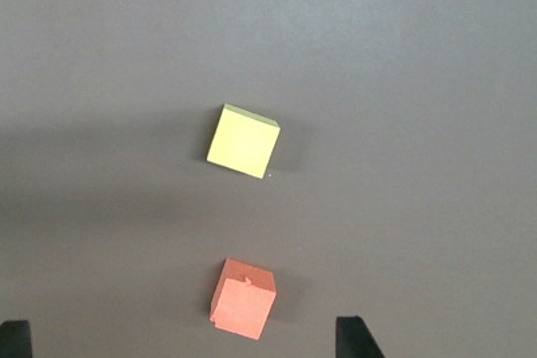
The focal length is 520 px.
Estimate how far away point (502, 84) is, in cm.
58.6
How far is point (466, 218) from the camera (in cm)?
61.4
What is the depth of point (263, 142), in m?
0.545
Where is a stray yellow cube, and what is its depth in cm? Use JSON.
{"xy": [245, 140], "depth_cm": 54.5}
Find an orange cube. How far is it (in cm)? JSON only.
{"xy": [245, 295], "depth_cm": 57.4}
